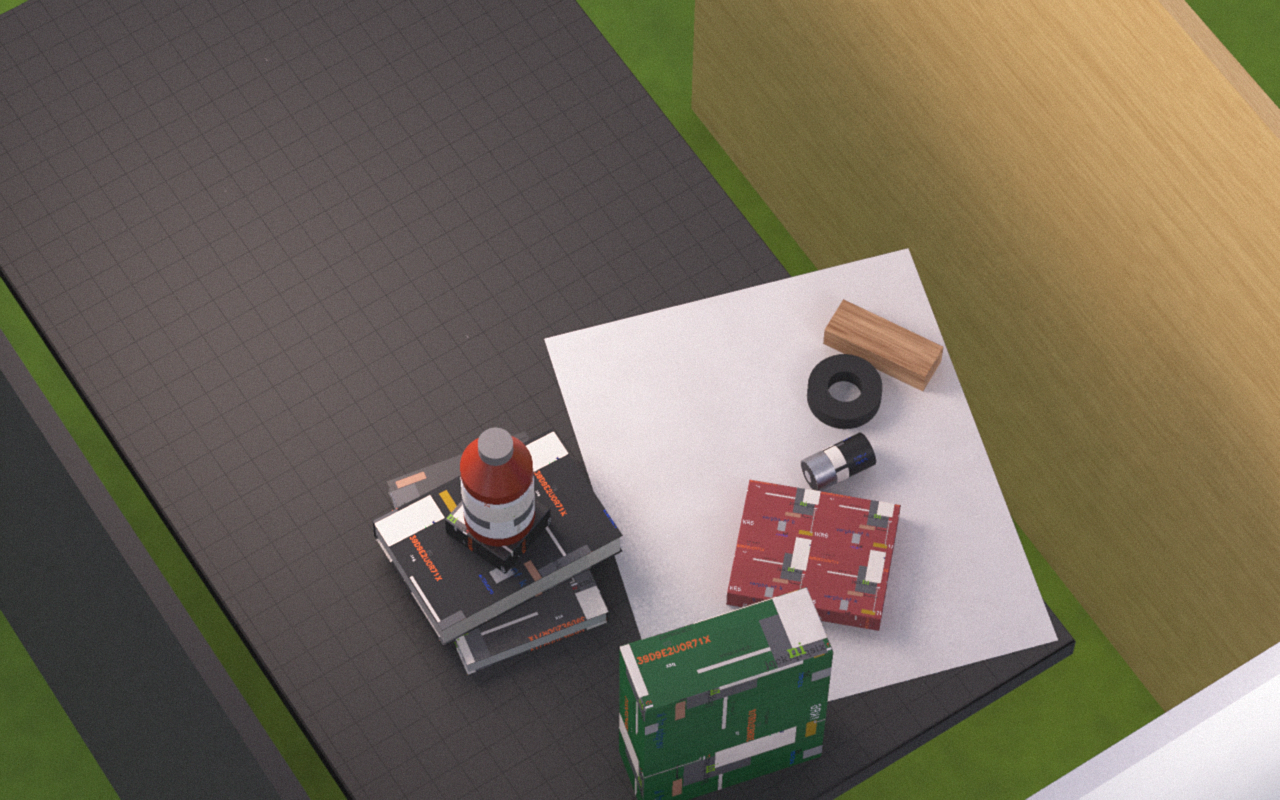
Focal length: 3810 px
Which has the larger distance to the camera, the book at pixel (x=474, y=583) or the spot at pixel (x=1032, y=554)?

The spot at pixel (x=1032, y=554).

Tell me the distance from the viewpoint to the box at pixel (x=815, y=551). (Unit: m)

~3.40 m.

From the camera, how far is the spot at pixel (x=545, y=636)? (Unit: m)

~3.37 m.

Order the spot at pixel (x=1237, y=576) and the spot at pixel (x=751, y=522) by distance to the camera: which is closest?

The spot at pixel (x=751, y=522).

Please report the distance between the lens and the battery at pixel (x=838, y=462). (Unit: m)

~3.44 m.

camera to the spot at pixel (x=1167, y=706) distance pls
(Unit: m)

~4.28 m.

How much distance lies between the battery at pixel (x=838, y=462) and the box at pixel (x=815, y=551), point to point? (Unit: m)

~0.09 m.

